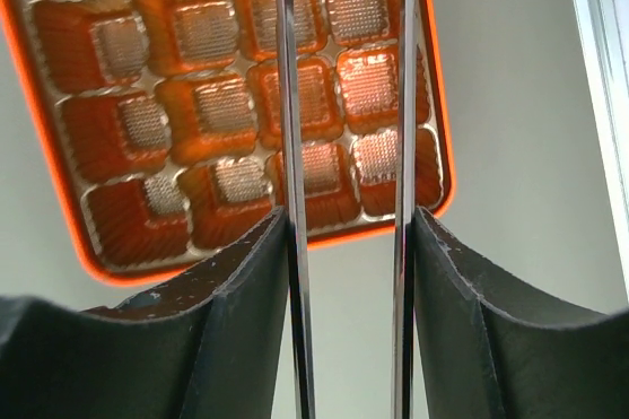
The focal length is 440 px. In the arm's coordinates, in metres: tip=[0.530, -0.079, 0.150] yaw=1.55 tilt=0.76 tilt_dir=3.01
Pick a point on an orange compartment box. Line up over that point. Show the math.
Orange compartment box: pixel (149, 72)
Spot straight below the gripper: (331, 165)
Error right in the image ≈ -0.099 m
Error up in the image ≈ 0.053 m
Image right, in the arm's axes = (cos(yaw), sin(yaw)) = (cos(1.55), sin(1.55)) = (0.021, 1.000)
Image up, in the arm's axes = (-sin(yaw), cos(yaw)) = (-1.000, 0.021)
Move = error right × image right + error up × image up = -0.099 × (0.021, 1.000) + 0.053 × (-1.000, 0.021) = (-0.055, -0.098) m
Goal = tip + move = (0.530, -0.079) + (-0.055, -0.098) = (0.475, -0.177) m
Distance to move = √((-0.055)² + (-0.098)²) = 0.112 m
Lined up before the move (within 0.02 m)? 0.112 ≥ 0.02, so no
